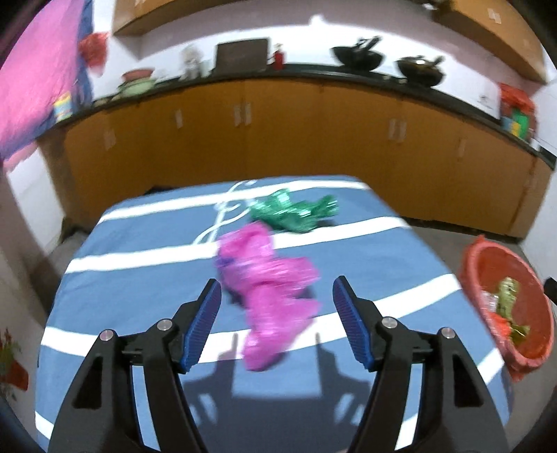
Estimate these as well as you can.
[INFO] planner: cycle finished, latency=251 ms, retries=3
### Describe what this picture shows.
A black two-fingered gripper reaches over a striped table holding two crumpled items, with wooden cabinets and a counter behind it.

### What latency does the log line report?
251 ms

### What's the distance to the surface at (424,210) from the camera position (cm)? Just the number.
104.3

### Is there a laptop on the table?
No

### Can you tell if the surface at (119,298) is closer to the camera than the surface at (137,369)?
No.

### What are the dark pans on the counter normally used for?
Cooking food

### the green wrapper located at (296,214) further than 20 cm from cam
Yes.

